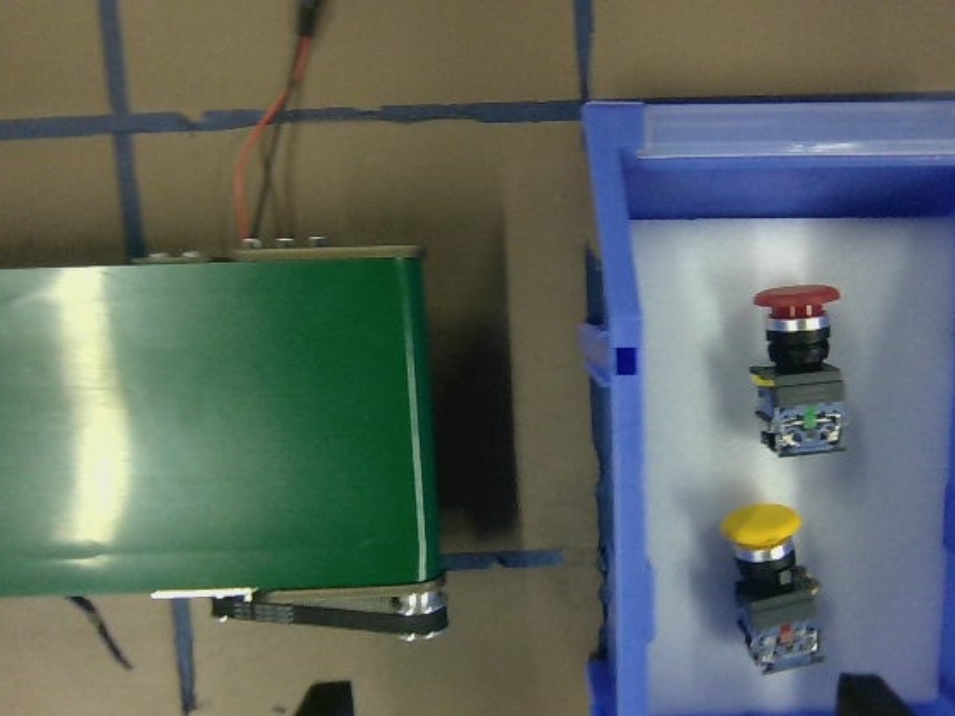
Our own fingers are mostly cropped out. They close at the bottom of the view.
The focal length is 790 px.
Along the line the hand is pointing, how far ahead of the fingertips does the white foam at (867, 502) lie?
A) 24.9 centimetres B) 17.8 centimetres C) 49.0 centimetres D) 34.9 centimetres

A

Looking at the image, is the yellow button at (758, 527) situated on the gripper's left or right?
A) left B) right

B

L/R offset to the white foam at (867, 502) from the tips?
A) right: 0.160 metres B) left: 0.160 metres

A

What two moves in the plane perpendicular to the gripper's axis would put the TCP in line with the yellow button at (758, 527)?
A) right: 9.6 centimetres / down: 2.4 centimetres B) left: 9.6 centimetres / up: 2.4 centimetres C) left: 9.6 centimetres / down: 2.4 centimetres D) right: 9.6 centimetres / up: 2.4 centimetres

A

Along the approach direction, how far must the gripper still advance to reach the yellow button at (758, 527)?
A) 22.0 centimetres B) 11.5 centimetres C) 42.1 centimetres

A

